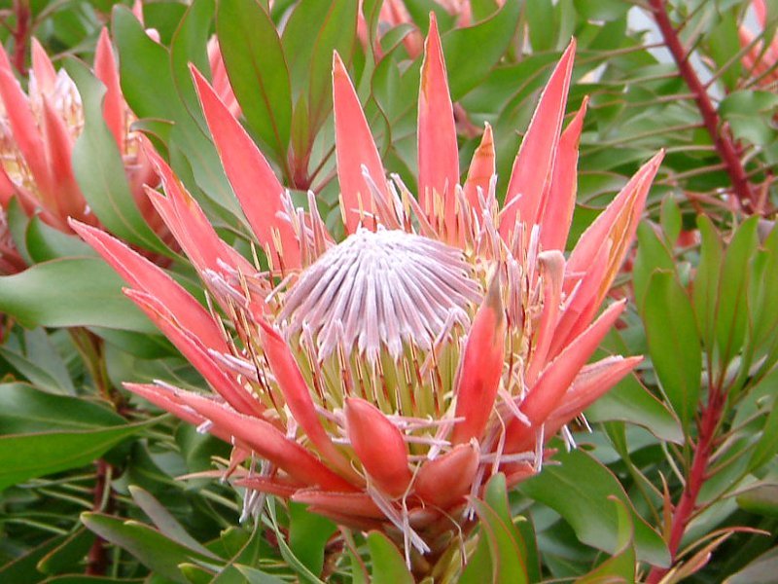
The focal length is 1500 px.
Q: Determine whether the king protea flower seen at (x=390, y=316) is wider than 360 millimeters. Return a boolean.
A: false
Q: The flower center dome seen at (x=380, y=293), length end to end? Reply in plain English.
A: It comes to about 61 millimeters.
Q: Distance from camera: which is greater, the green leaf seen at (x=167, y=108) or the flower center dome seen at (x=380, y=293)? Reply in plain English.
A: The more distant is the green leaf.
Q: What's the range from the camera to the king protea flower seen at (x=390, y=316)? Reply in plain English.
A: It's about 462 millimeters away.
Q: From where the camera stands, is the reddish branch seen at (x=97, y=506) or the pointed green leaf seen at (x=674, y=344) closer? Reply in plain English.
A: I'd say the pointed green leaf.
